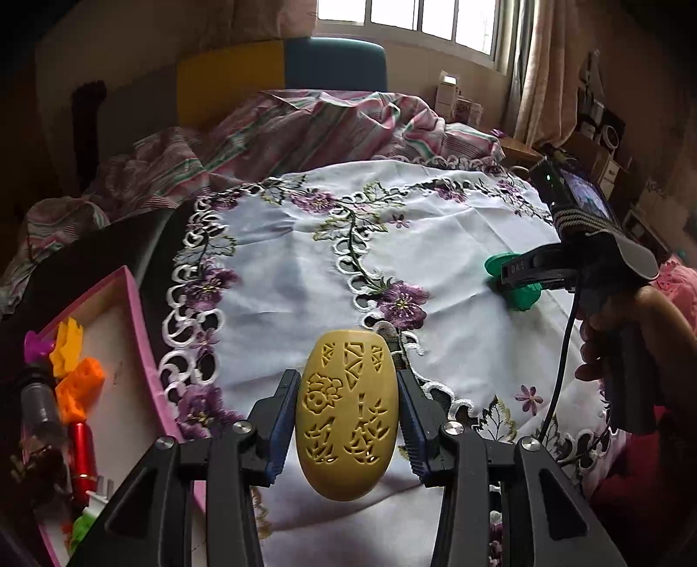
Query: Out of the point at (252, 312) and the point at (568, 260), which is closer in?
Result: The point at (568, 260)
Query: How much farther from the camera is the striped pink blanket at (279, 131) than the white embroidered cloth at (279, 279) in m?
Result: ~0.260m
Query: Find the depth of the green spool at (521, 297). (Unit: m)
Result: ~0.237m
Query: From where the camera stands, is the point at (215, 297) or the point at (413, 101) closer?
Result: The point at (215, 297)
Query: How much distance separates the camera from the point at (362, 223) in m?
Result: ~0.328m
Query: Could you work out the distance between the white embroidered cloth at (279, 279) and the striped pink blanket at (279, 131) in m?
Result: ~0.467m
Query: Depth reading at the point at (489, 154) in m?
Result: ~0.510m
